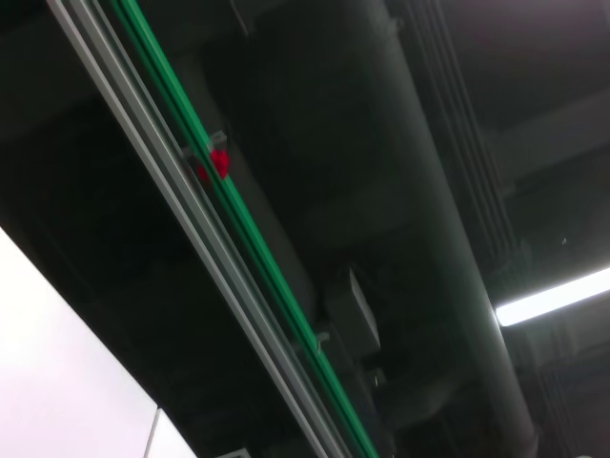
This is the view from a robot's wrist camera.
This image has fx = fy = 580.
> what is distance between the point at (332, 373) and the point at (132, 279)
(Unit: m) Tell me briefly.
About 1.10 meters apart.
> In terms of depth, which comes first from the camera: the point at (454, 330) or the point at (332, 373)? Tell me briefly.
The point at (332, 373) is closest.
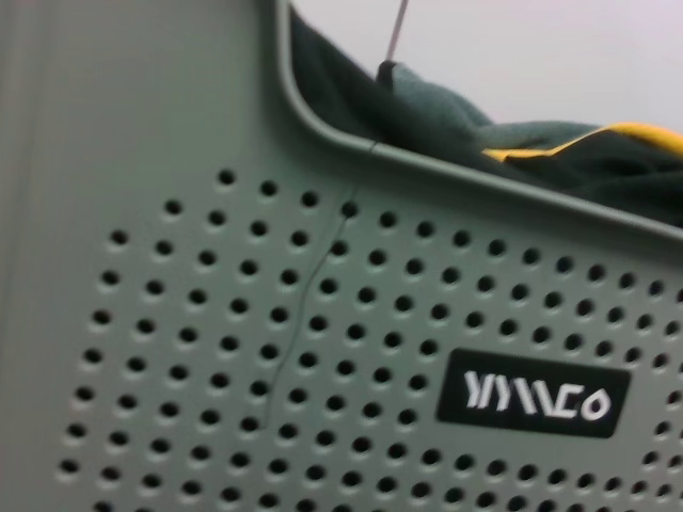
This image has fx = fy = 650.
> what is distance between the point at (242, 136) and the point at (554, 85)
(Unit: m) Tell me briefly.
About 0.37 meters apart.
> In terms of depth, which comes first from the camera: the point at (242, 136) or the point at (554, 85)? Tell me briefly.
The point at (242, 136) is closest.
